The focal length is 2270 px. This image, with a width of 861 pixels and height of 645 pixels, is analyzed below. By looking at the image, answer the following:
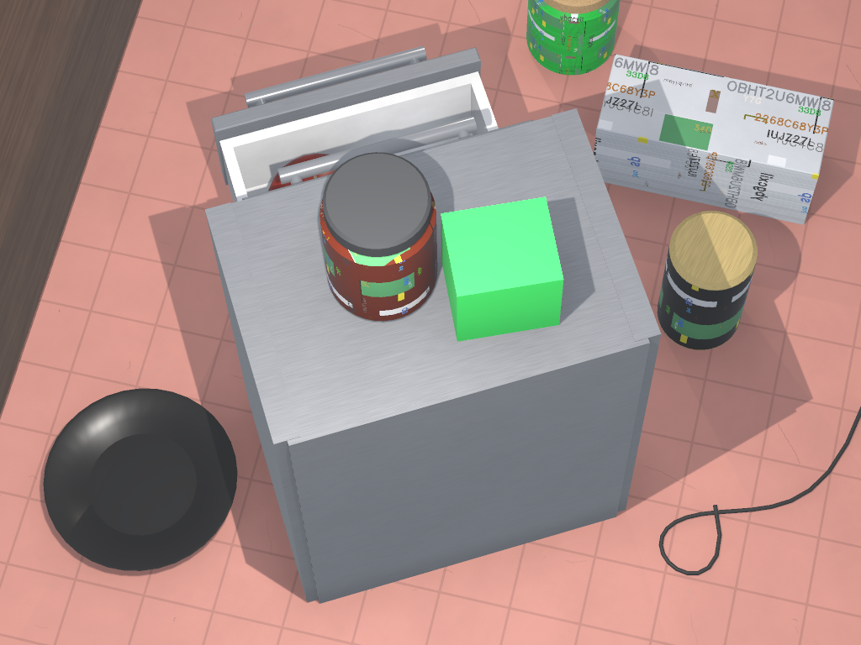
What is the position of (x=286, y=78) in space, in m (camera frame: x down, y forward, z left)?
(-0.204, 1.900, 0.121)

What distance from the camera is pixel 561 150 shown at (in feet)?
4.882

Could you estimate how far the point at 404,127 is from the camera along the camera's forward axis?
1.702 m

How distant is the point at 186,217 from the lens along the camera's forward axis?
1849mm

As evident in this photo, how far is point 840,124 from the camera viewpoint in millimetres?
1876

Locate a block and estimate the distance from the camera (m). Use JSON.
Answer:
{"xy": [501, 269], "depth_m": 1.378}

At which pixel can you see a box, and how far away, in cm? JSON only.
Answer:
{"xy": [711, 138], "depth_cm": 177.2}

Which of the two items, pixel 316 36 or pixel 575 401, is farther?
pixel 316 36

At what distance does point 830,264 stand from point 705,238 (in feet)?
0.561

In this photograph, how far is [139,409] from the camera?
1767mm

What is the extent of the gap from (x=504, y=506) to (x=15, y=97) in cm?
79.6

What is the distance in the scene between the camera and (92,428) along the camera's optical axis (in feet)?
5.779

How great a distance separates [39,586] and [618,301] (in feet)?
1.788

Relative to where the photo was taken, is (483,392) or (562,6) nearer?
(483,392)

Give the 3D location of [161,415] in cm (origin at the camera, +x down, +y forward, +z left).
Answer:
(7.2, 176.6, 20.9)

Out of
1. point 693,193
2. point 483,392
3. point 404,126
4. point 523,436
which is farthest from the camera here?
point 693,193

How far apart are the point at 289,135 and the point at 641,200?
13.20 inches

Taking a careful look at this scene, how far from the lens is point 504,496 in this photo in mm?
1618

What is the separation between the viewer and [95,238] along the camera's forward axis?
1842 mm
